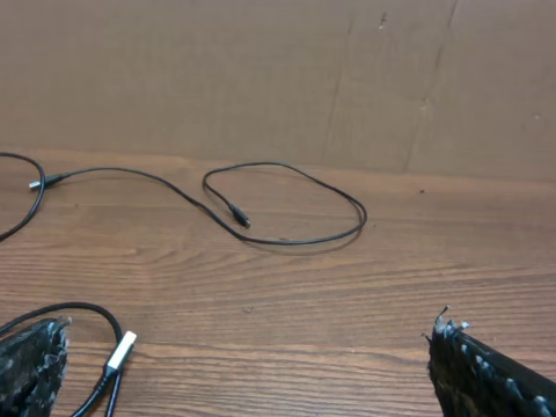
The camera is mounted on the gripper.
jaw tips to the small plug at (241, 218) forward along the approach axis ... 334 millimeters
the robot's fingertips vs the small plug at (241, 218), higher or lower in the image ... lower
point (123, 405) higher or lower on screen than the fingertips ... lower
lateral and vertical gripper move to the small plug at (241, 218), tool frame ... 15 millimeters to the left; 138 millimeters down
